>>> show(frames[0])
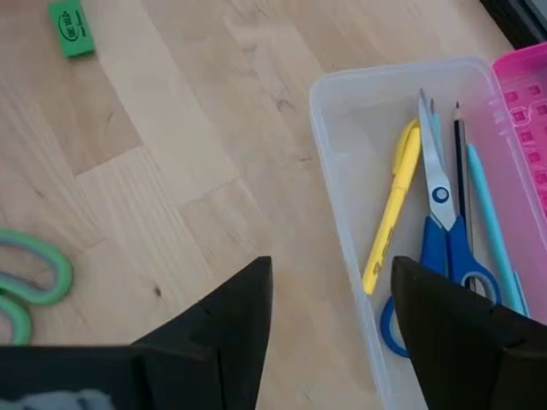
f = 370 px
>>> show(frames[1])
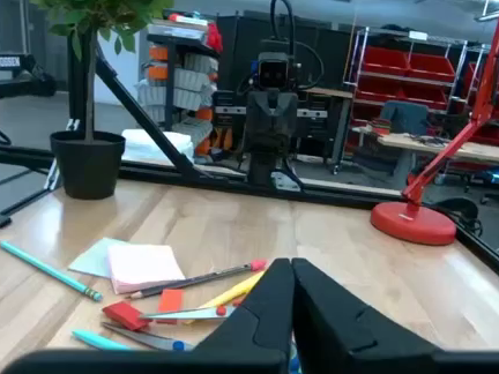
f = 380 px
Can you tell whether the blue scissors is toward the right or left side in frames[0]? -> right
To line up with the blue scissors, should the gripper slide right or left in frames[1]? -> left
